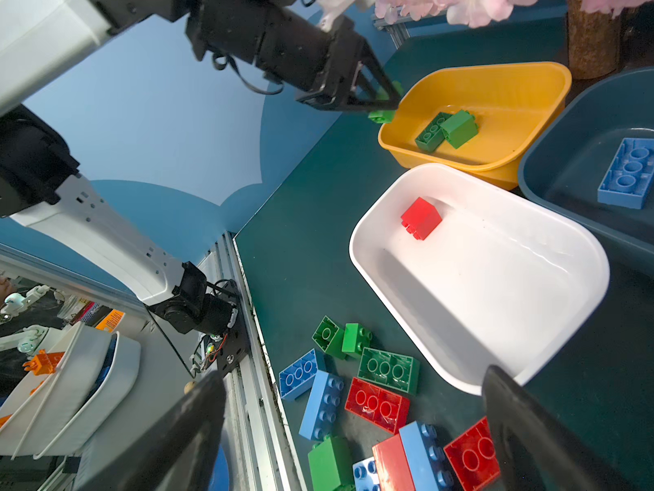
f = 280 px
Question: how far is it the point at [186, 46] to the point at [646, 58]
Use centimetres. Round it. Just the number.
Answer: 77

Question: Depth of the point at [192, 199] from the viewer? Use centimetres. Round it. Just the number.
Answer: 75

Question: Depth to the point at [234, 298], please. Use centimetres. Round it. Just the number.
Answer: 60

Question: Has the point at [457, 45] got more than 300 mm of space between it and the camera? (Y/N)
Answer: Y.

